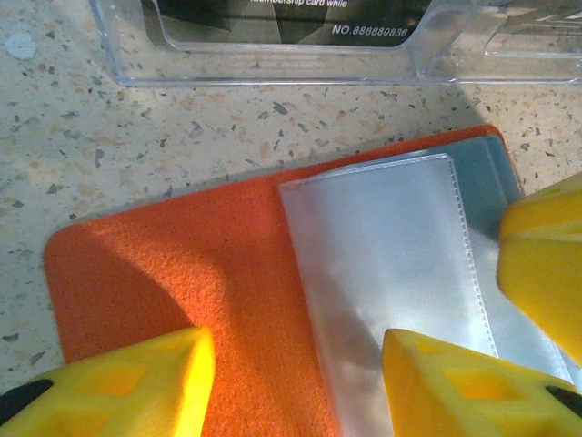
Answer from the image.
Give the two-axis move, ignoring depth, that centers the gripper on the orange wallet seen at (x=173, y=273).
Left by 0.033 metres; up by 0.016 metres
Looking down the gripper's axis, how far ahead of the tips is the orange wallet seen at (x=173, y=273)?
~0.011 metres
